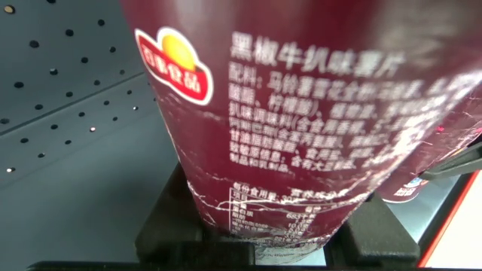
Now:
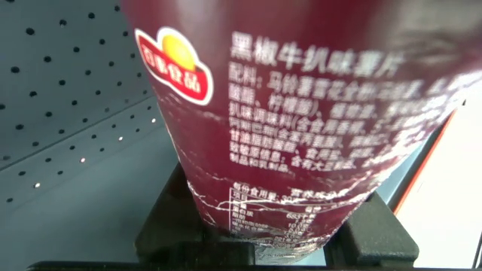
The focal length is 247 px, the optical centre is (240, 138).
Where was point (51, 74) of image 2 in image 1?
[55, 23]
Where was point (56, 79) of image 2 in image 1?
[61, 29]
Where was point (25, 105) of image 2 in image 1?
[24, 59]
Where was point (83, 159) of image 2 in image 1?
[92, 129]
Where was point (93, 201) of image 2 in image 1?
[103, 176]
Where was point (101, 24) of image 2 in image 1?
out of view
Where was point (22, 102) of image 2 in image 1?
[20, 55]
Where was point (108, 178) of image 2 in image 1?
[120, 151]
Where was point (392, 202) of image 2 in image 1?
[442, 201]
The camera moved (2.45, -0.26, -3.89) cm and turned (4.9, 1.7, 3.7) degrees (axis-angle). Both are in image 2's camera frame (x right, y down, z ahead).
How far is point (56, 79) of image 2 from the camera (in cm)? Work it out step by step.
In image 1: (61, 29)
Lens distortion: small
Without the rotation = (61, 29) rotated by (-4.9, -1.7, -3.7) degrees = (50, 63)
Shift in y = 63 - 79 = -16 px
Pixels from centre = 63 - 138 = -75 px
Depth = (focal length · move down - pixels from centre · move ahead) / shift = (247 · (-0.26) - (-75) · (-3.89)) / (-16) = (-64.22 - 291.75) / (-16) = -355.97 / (-16) = 22.2 cm
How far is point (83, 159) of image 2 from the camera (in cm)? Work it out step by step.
In image 1: (92, 129)
Lens distortion: small
Without the rotation = (92, 129) rotated by (-4.9, -1.7, -3.7) degrees = (82, 160)
Shift in x = 82 - 83 = -1 px, too small to triangulate
Depth ≈ 28.1 cm
